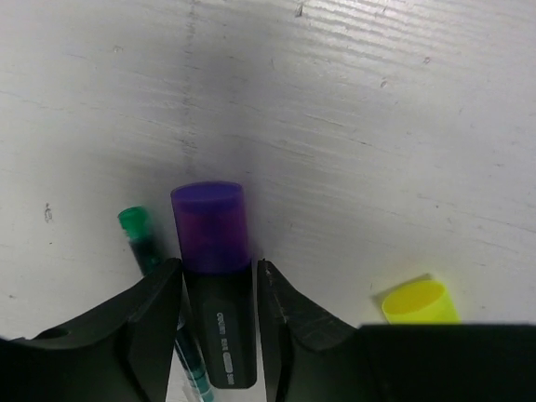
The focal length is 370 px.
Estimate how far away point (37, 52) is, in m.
0.119
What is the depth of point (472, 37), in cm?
11.0
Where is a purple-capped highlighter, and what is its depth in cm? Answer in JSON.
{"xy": [208, 219], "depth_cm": 12.5}
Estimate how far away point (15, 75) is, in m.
0.123
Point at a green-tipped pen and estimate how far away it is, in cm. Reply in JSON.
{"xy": [136, 228], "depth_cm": 14.2}
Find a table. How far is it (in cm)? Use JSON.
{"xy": [359, 93], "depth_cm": 11.9}
